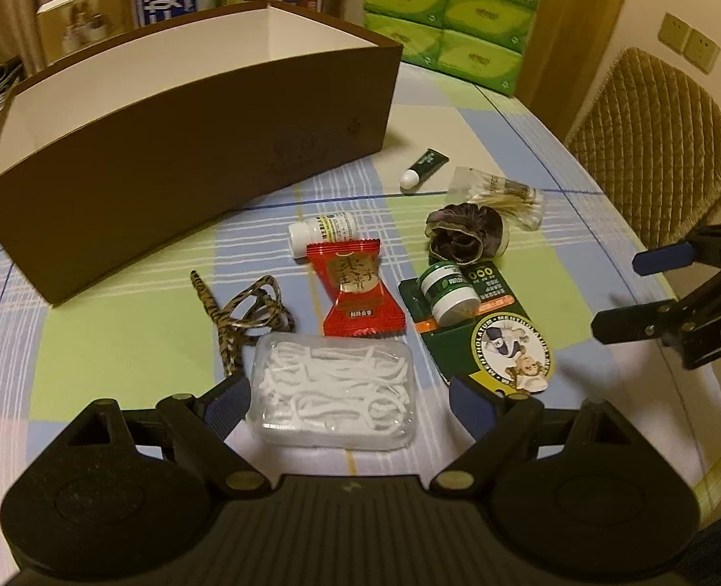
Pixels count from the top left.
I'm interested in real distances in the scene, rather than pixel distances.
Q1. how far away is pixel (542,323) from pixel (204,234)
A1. around 0.271 m

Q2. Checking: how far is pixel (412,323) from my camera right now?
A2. around 0.234 m

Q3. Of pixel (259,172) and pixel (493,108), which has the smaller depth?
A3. pixel (259,172)

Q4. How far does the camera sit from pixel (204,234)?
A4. around 0.260 m

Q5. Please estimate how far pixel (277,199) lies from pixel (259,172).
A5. around 0.032 m

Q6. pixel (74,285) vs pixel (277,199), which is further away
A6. pixel (277,199)

